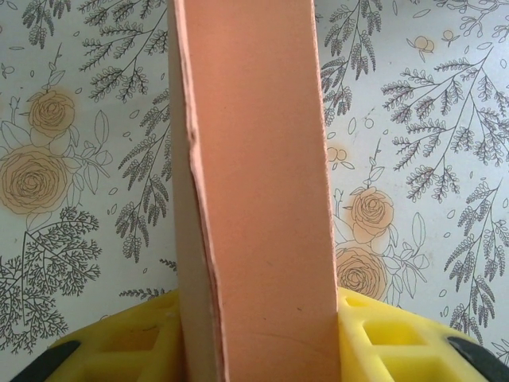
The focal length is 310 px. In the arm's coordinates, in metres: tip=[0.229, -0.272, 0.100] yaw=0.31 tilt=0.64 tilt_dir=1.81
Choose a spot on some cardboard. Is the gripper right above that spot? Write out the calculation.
Cardboard: pixel (250, 129)
Spot straight below the gripper: (263, 304)
Offset right in the image ≈ -0.004 m
Offset up in the image ≈ 0.042 m
Image right, in the arm's axes = (cos(yaw), sin(yaw)) = (cos(0.31), sin(0.31)) = (0.952, 0.305)
Image up, in the arm's axes = (-sin(yaw), cos(yaw)) = (-0.305, 0.952)
Move = offset right × image right + offset up × image up = -0.004 × (0.952, 0.305) + 0.042 × (-0.305, 0.952) = (-0.017, 0.039) m
Target = tip + move = (0.229, -0.272) + (-0.017, 0.039) = (0.212, -0.233) m
Length of the move = √((-0.017)² + 0.039²) = 0.043 m
Lined up (within 0.02 m)? 0.043 ≥ 0.02, so no
